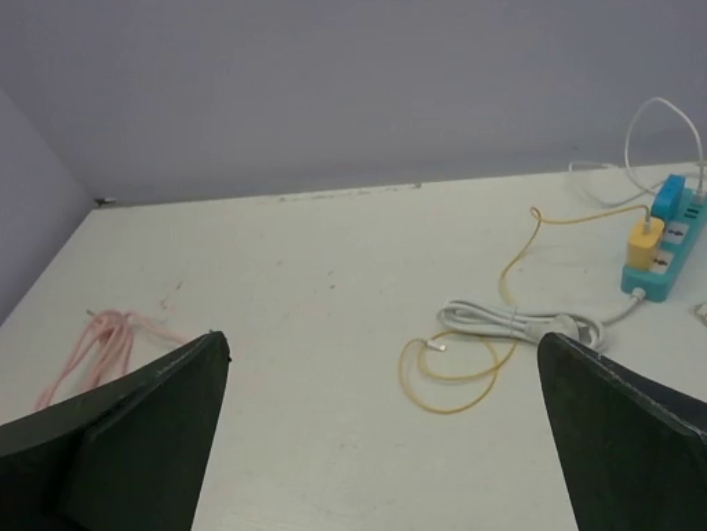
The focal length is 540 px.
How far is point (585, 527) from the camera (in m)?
0.116
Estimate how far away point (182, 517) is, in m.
0.118
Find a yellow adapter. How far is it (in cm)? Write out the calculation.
Pixel: (644, 240)
Opposite edges: (634, 268), (651, 218)
Size in pixels = sqrt((651 - 634)^2 + (268 - 218)^2) = 53 px
Physical size ≈ 5.5 cm
Distance from the camera = focal length * physical size / size in pixels = 540 * 5.5 / 53 = 56.0 cm
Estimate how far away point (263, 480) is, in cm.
56.5
